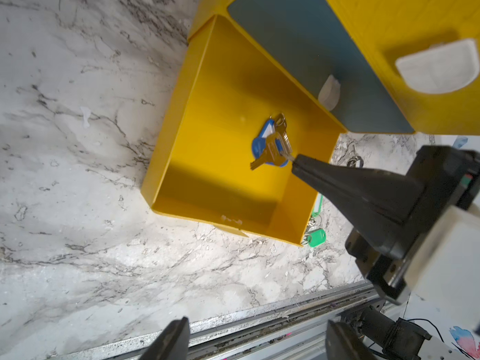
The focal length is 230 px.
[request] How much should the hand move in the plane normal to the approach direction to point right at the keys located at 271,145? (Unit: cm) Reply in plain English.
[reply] The sideways and vertical offset from the gripper's axis to the keys located at 271,145 is 1.2cm right and 4.0cm up.
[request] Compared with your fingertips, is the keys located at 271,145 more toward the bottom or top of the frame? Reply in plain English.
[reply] The keys located at 271,145 is closer to the top edge than the fingertips.
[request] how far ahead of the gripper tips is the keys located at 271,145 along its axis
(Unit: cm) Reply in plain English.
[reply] Measured along the approach axis, the fingertips are short of the keys located at 271,145 by 12.1cm.
